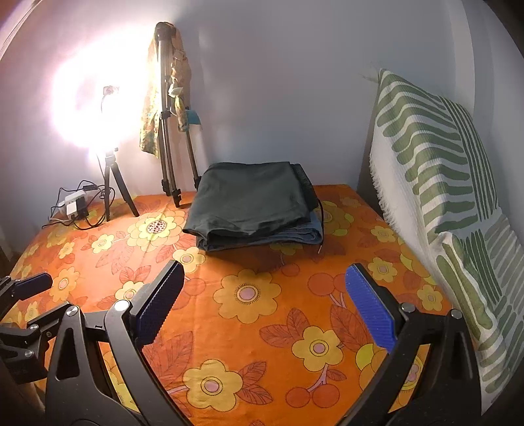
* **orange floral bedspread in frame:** Yes
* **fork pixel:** Fork not visible
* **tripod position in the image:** (170, 164)
